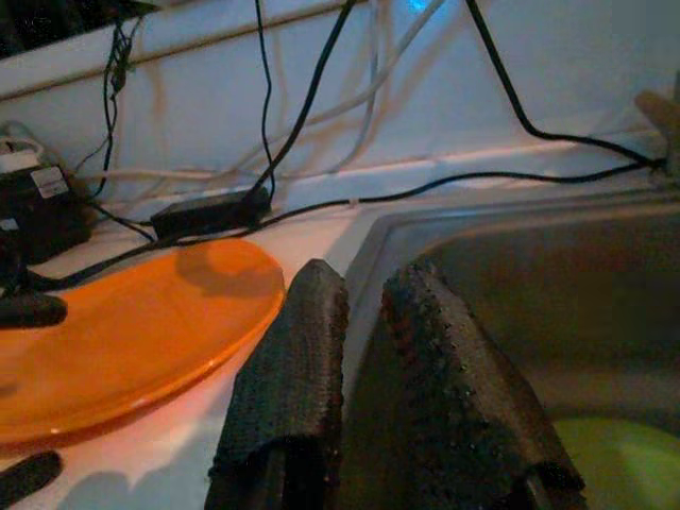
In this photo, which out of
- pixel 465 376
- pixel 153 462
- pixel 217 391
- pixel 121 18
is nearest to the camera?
pixel 465 376

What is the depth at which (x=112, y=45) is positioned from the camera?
45.9 centimetres

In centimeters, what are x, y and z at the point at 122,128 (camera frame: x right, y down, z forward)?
(-27.1, -15.3, 52.4)

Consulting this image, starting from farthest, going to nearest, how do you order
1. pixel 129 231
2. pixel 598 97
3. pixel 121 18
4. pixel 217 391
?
pixel 129 231 > pixel 121 18 > pixel 598 97 > pixel 217 391

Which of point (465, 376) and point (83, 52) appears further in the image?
point (83, 52)

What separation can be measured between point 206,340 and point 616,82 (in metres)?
0.40

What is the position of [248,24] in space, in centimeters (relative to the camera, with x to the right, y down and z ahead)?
(-9.1, -22.3, 41.6)

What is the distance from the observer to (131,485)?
0.580 feet

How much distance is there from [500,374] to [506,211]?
0.32m

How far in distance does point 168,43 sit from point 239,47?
0.08m

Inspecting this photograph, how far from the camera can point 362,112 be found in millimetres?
437

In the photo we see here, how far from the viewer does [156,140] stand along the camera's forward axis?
0.52 metres

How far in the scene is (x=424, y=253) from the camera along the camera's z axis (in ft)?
1.10

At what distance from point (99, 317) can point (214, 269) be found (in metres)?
0.10

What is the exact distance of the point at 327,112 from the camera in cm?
44.0

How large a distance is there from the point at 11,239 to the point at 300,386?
1.881 ft

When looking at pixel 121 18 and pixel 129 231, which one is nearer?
pixel 121 18

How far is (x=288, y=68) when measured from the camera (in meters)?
0.43

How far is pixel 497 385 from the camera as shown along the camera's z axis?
0.06 meters

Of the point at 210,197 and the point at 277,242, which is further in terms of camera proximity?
the point at 210,197

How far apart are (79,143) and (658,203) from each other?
64.0 centimetres

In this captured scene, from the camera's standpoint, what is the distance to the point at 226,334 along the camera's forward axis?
264 mm

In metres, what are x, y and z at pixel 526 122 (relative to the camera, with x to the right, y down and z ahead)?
(0.154, -0.106, 0.348)
